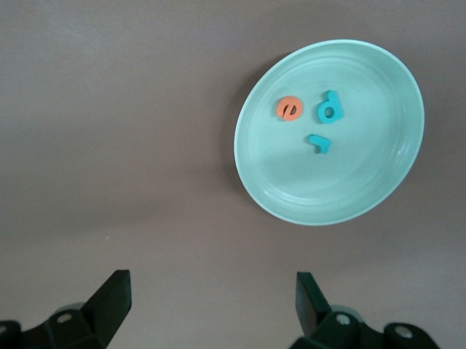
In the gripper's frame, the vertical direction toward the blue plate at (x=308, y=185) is up.
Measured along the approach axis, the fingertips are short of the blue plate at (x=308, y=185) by 17.3 centimeters.
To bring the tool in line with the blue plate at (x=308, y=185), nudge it right.
